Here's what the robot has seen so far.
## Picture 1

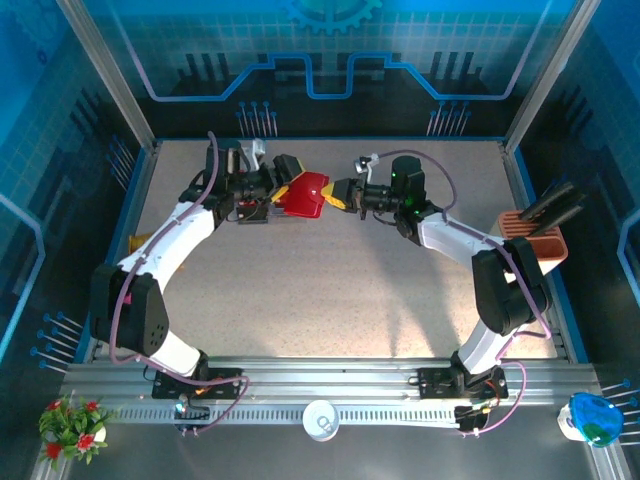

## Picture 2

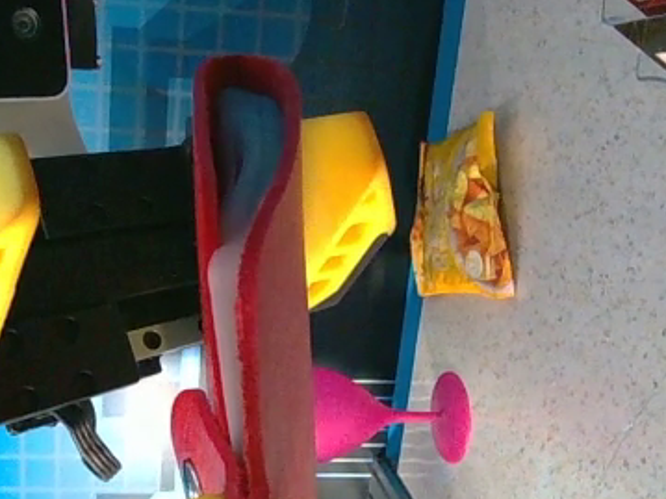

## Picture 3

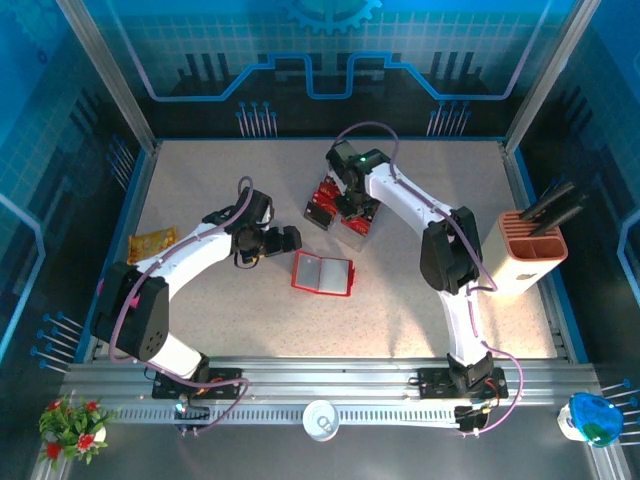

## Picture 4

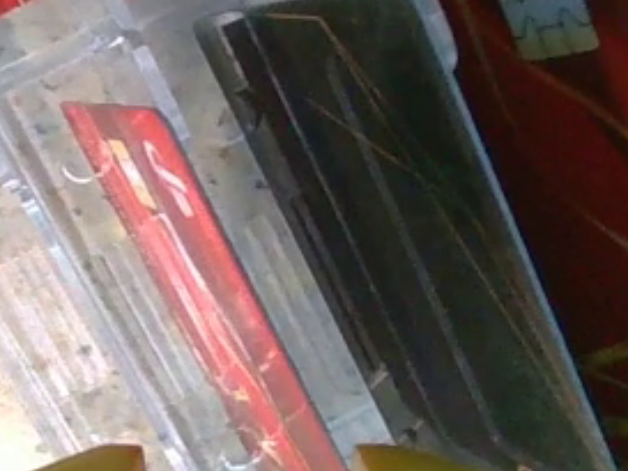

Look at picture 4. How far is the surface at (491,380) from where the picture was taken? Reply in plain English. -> 10.2 centimetres, roughly.
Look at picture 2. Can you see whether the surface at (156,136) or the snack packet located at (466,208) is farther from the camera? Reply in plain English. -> That's the surface at (156,136).
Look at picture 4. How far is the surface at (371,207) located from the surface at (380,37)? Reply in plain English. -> I get 2.6 centimetres.
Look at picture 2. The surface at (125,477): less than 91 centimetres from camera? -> yes
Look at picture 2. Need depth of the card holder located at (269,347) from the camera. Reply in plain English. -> Its depth is about 9.7 centimetres.
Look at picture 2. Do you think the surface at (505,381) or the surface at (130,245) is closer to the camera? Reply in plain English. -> That's the surface at (130,245).
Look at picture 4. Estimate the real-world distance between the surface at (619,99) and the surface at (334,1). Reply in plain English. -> That's roughly 2.8 centimetres.
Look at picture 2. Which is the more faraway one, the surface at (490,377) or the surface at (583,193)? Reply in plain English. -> The surface at (490,377) is further away.
